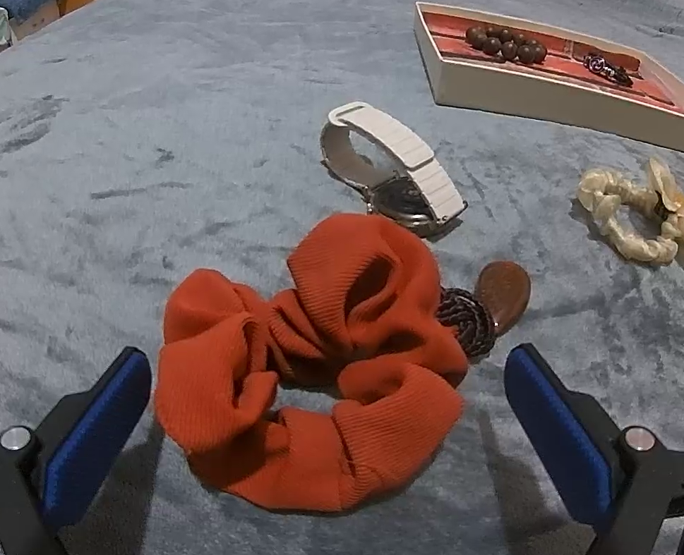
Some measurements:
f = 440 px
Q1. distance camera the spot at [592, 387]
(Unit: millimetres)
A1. The estimated depth of the spot at [592, 387] from the camera is 148 mm.

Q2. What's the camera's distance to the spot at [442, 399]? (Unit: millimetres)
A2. The spot at [442, 399] is at a depth of 108 mm.

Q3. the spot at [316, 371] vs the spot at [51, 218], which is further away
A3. As for the spot at [316, 371] and the spot at [51, 218], the farther away is the spot at [51, 218].

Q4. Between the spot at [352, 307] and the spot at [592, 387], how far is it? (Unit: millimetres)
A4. As the crow flies, the spot at [592, 387] to the spot at [352, 307] is 106 mm.

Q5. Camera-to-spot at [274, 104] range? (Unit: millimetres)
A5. From the lens, the spot at [274, 104] is about 285 mm away.

